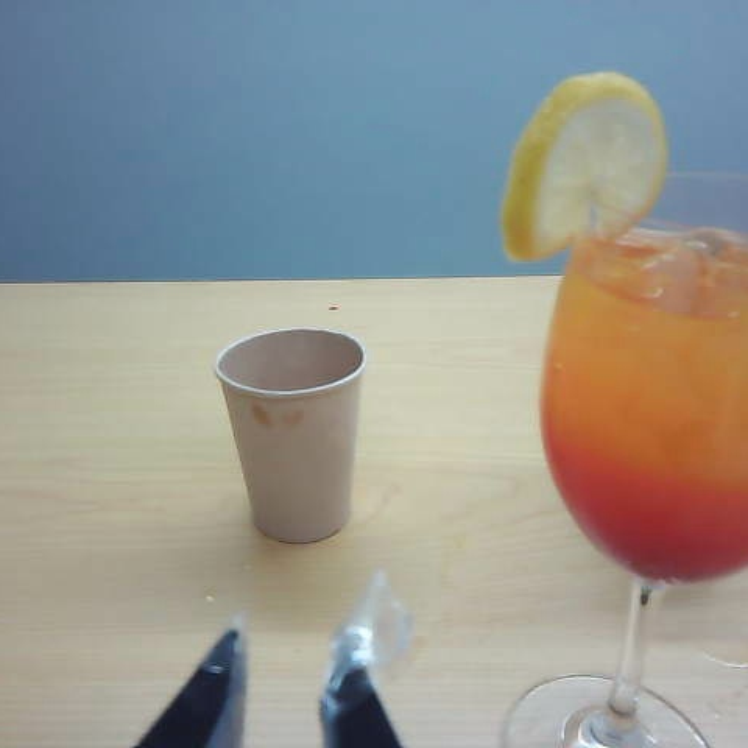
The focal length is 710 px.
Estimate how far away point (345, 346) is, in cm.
36.8
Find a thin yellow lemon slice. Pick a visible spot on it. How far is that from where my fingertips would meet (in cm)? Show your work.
Where the fingertips would meet: pixel (285, 659), depth ~ 9.5 cm
Thin yellow lemon slice: pixel (585, 164), depth ~ 16.9 cm
Ahead = object depth - fingertip depth = 16.9 - 9.5 = 7.4 cm
Right of the fingertips ~ 6.4 cm
Down from the fingertips ~ -8.8 cm
Total distance = sqrt(ahead**2 + right**2 + down**2) = sqrt(7.4**2 + 6.4**2 + (-8.8)**2) = 13.2 cm
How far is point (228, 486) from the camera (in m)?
0.409
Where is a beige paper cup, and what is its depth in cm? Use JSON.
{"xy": [293, 430], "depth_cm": 32.4}
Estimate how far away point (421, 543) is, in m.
0.363
